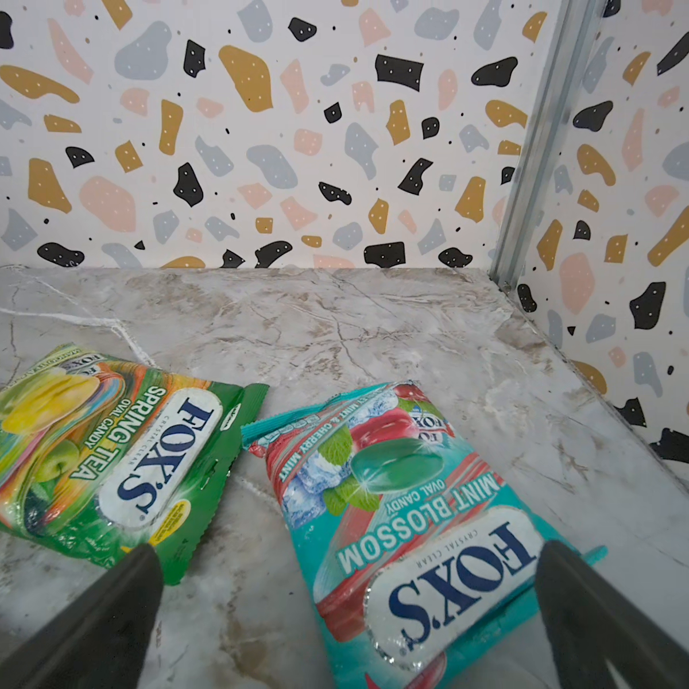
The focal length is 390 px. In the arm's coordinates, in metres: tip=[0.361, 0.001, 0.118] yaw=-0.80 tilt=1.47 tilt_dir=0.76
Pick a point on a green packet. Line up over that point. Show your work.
Green packet: at (92, 460)
Going straight down, the gripper lands: below the image
Offset right in the image ≈ -0.133 m
Offset up in the image ≈ 0.093 m
Image right, in the arm's axes = (cos(yaw), sin(yaw)) = (cos(-0.80), sin(-0.80)) = (0.697, -0.717)
Image up, in the arm's axes = (-sin(yaw), cos(yaw)) = (0.717, 0.697)
Move = offset right · image right + offset up · image up = -0.133 · (0.697, -0.717) + 0.093 · (0.717, 0.697) = (-0.026, 0.160) m
Target = tip + move = (0.361, 0.001) + (-0.026, 0.160) = (0.335, 0.161) m
Length of the move = √((-0.026)² + 0.160²) = 0.162 m
Lined up before the move (within 0.02 m)? 0.162 ≥ 0.02, so no
